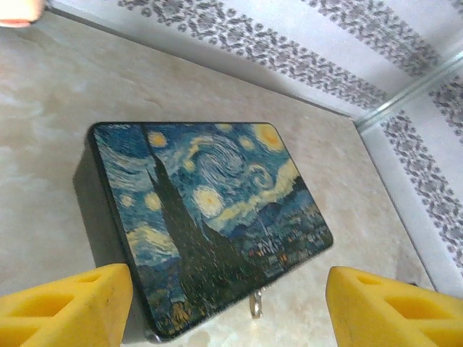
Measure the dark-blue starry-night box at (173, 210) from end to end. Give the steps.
Physical size: about 25.2 cm
Opposite edges: (93, 252), (287, 151)
Apparent size = sqrt((287 - 93)^2 + (252 - 151)^2) = 219 px
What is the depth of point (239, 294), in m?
0.236
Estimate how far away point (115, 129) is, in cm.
24.3
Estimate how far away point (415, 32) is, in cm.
58.1
